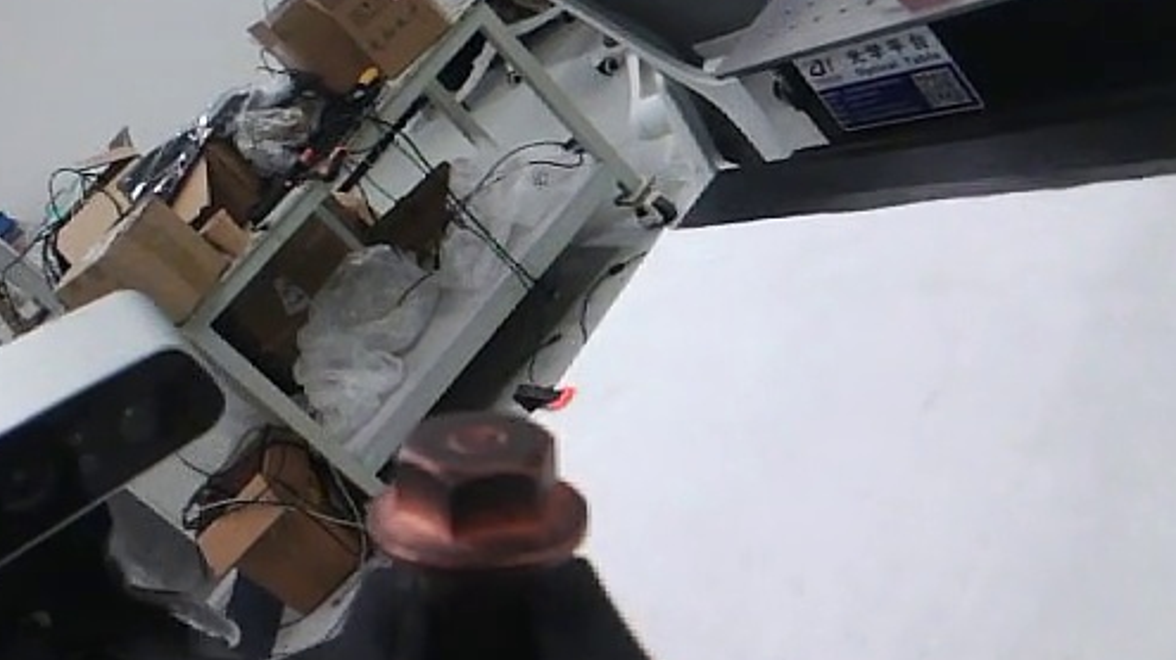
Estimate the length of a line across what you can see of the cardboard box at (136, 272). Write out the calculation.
Physical size ~ 19.3 cm
Edges: (100, 241), (186, 316)
Size in pixels = sqrt((186 - 100)**2 + (316 - 241)**2) = 114 px
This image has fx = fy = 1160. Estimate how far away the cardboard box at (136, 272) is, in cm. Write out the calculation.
Depth = focal length * physical size / size in pixels = 1160 * 19.3 / 114 = 196.4 cm
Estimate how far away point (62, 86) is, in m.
3.34
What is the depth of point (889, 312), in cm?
58.6
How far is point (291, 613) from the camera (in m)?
2.27
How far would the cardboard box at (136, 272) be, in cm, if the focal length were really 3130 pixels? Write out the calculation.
Depth = focal length * physical size / size in pixels = 3130 * 19.3 / 114 = 529.9 cm
